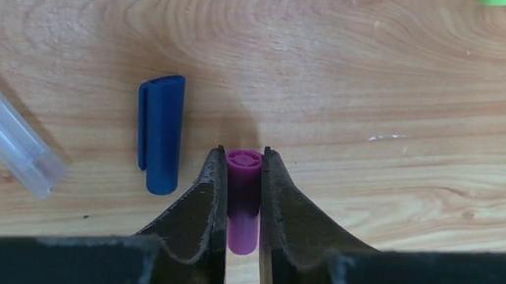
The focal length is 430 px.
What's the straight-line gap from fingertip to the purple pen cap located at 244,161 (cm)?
2
